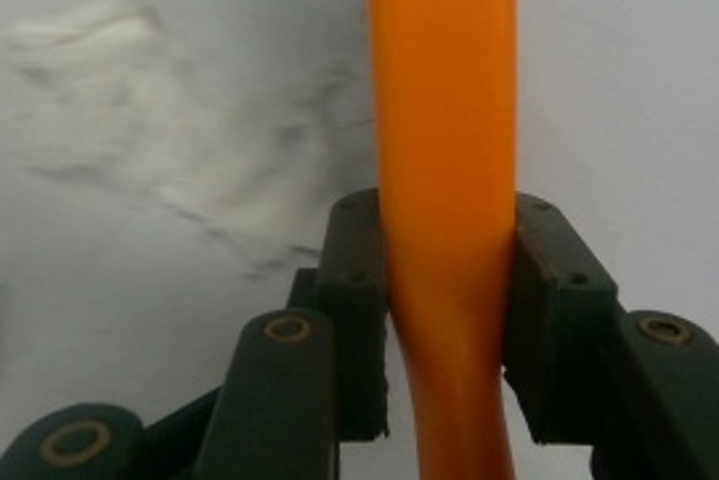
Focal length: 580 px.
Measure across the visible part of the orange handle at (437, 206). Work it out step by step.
Actual span ≈ 2.0 cm
Endpoints: (383, 207), (513, 206)
Apparent span = √((513 − 383)² + (207 − 206)²) = 130 px
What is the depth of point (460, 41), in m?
0.081
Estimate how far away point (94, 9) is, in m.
0.150
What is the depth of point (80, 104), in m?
0.147
